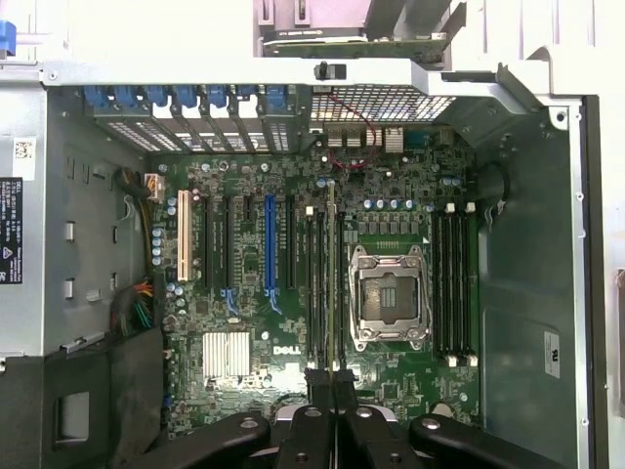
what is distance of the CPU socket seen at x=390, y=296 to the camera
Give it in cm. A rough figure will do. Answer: The camera is 38 centimeters from the CPU socket seen at x=390, y=296.
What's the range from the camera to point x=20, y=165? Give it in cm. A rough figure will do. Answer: It's roughly 23 centimeters from the lens.
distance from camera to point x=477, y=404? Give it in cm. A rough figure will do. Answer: Close to 38 centimeters.
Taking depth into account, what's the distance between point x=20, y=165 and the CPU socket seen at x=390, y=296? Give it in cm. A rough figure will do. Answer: Just about 31 centimeters.
